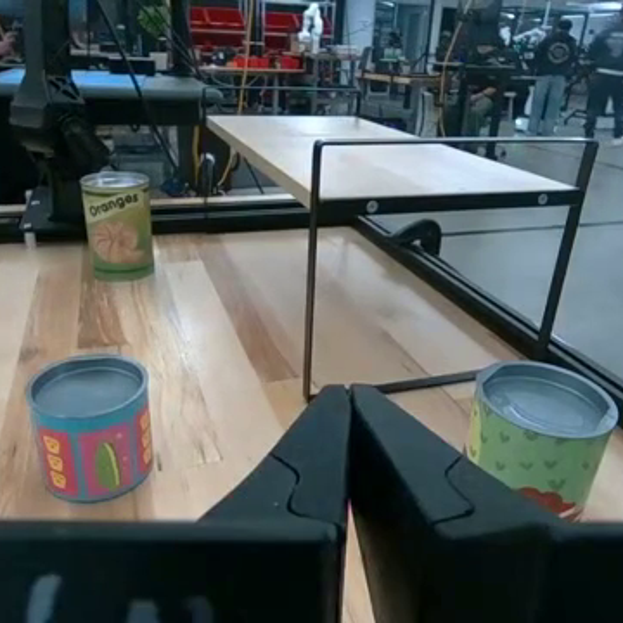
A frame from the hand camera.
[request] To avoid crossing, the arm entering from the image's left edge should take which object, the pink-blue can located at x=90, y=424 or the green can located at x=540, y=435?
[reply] the pink-blue can
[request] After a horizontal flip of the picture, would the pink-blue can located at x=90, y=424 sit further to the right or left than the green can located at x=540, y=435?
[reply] right
